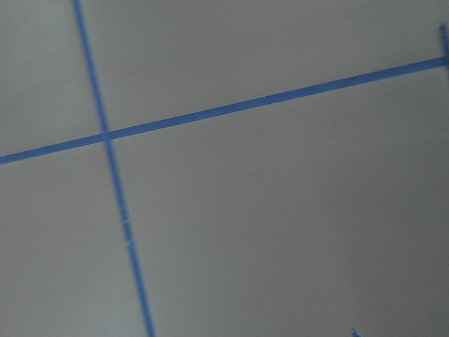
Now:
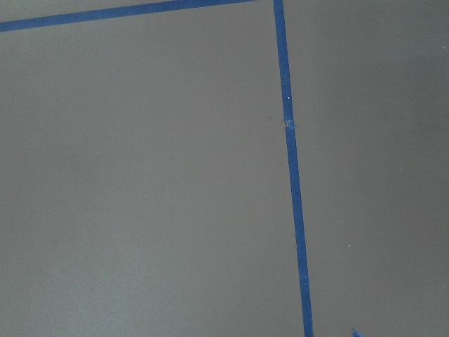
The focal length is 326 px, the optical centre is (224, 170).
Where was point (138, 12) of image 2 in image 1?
[2, 161]
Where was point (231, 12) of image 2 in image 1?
[71, 155]
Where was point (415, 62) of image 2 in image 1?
[226, 183]
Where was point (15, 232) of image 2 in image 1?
out of view
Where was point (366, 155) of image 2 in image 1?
[193, 267]
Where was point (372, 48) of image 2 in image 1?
[188, 174]
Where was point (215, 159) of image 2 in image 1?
[70, 277]
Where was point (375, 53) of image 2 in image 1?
[191, 179]
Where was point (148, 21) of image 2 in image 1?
[10, 167]
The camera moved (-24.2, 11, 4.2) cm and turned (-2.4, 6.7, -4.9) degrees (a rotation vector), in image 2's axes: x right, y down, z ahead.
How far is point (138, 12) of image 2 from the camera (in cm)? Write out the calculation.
Match in image 1: (2, 161)
Lens distortion: small
Without the rotation = (2, 161) rotated by (2.4, -6.7, 4.9) degrees = (-57, 123)
Disparity in x = -57 - 138 = -195 px
Pixels from centre = -57 - 224 = -281 px
Depth = (focal length * move right - pixels from centre * move ahead) / disparity = (326 * (-24.2) - (-281) * 4.2) / (-195) = (-7889.2 - (-1180.2)) / (-195) = -6709 / (-195) = 34.4 cm
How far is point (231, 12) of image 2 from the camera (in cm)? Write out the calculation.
Match in image 1: (71, 155)
Lens distortion: small
Without the rotation = (71, 155) rotated by (2.4, -6.7, 4.9) degrees = (24, 124)
Disparity in x = 24 - 231 = -207 px
Pixels from centre = 24 - 224 = -200 px
Depth = (focal length * move right - pixels from centre * move ahead) / disparity = (326 * (-24.2) - (-200) * 4.2) / (-207) = (-7889.2 - (-840)) / (-207) = -7049.2 / (-207) = 34.1 cm
